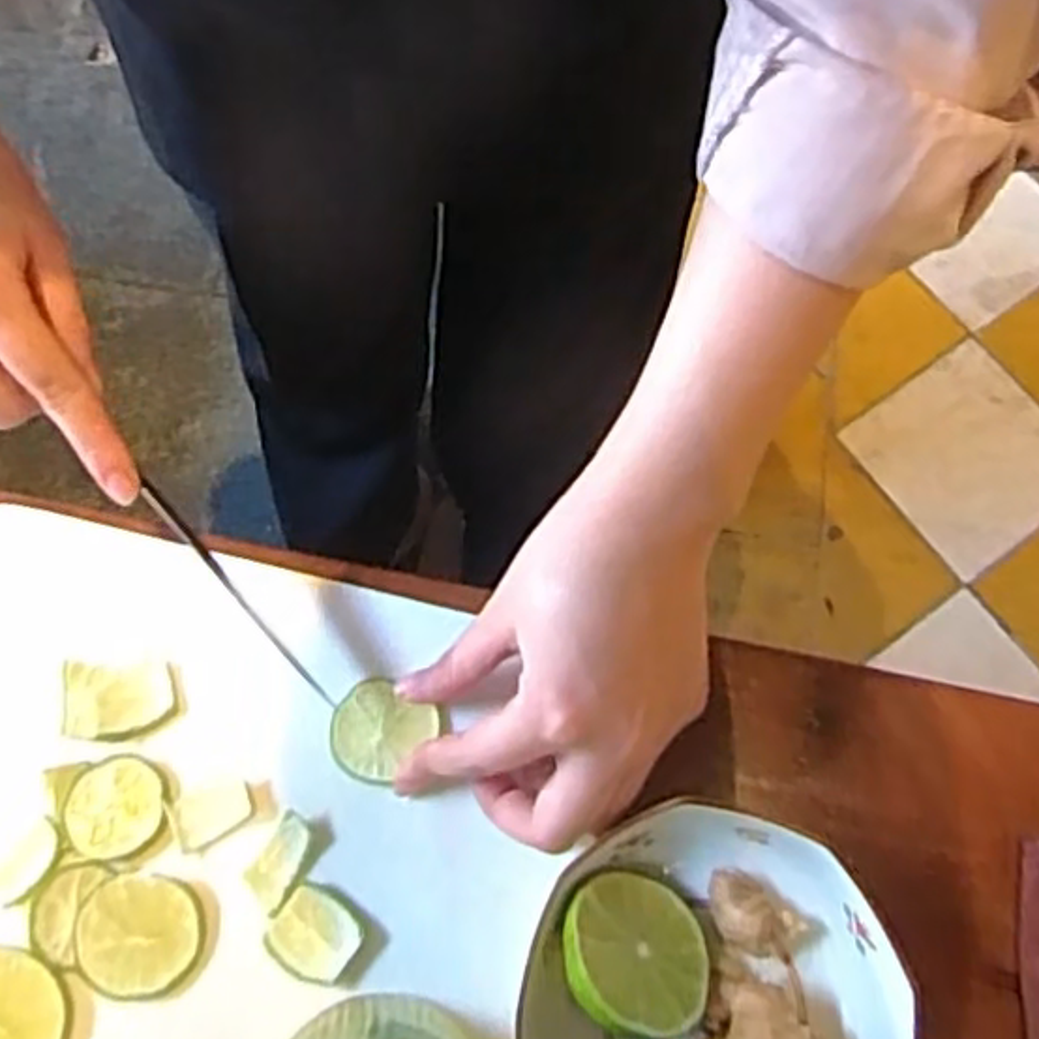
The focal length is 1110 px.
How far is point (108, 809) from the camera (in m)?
0.39
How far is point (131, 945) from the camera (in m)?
0.37
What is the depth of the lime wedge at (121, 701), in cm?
40.2
